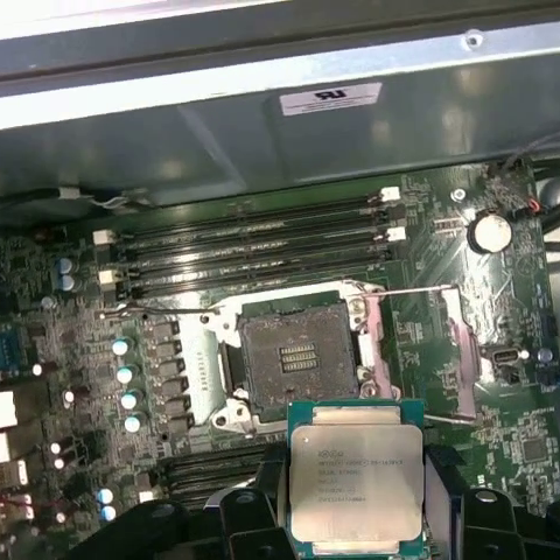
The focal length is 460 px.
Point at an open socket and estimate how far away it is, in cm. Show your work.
Pixel: (299, 359)
Endpoints: (219, 369), (380, 343)
Size in pixels = √((380 - 219)² + (369 - 343)²) = 163 px
Actual size ≈ 8.7 cm
Distance = focal length × actual size / size in pixels = 460 × 8.7 / 163 = 24.6 cm
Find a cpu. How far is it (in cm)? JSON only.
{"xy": [356, 483], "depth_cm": 14.8}
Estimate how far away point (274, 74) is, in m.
0.10
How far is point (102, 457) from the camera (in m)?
0.25
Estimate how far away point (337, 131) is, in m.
0.17
